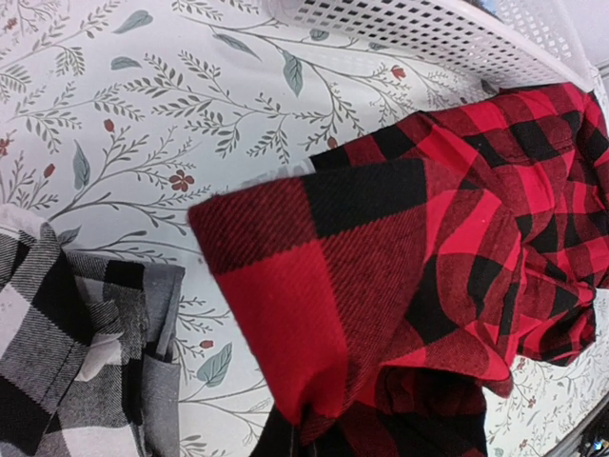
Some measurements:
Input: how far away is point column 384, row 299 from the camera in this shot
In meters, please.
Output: Approximately 0.07 m.
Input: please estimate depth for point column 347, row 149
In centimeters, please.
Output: That's 22 cm.
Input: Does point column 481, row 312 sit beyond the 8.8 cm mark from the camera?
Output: Yes.
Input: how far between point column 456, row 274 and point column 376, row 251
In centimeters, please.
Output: 12 cm or so.
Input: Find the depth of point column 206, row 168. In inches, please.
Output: It's 8 in away.
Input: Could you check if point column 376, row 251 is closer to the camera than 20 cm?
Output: Yes.
